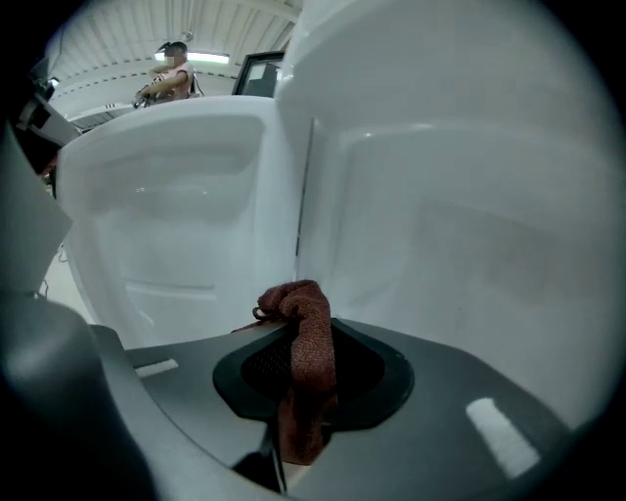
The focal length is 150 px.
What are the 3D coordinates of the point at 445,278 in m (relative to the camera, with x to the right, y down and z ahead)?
(0.178, 0.045, 0.161)

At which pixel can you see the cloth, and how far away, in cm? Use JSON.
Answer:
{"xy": [310, 339], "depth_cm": 8.1}

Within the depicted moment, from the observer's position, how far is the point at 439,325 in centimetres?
16.2

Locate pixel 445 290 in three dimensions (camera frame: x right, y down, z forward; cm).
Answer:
(18.0, 6.2, 16.0)

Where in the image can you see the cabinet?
[440, 244]

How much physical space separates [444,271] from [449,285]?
0.02 meters

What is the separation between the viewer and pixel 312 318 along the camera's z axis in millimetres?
92

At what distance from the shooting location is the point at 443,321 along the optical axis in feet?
0.52

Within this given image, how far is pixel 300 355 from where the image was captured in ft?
0.24

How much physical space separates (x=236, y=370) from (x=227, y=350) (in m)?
0.01

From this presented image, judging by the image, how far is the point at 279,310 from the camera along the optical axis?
3.95 inches

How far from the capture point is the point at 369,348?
6.1cm

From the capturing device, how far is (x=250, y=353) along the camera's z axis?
0.06m

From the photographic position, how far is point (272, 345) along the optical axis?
0.07m
